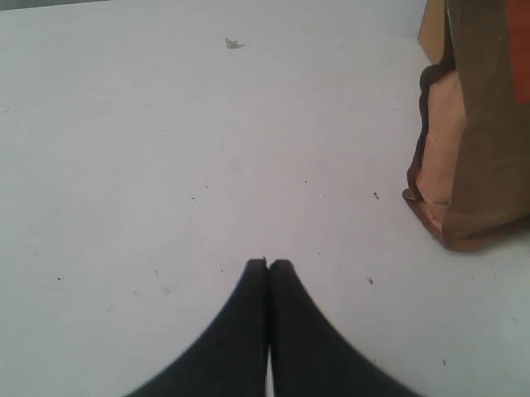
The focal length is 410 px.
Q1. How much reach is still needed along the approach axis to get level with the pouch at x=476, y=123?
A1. 10.9 cm

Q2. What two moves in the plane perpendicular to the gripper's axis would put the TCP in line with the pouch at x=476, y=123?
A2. right by 10.8 cm, up by 2.5 cm

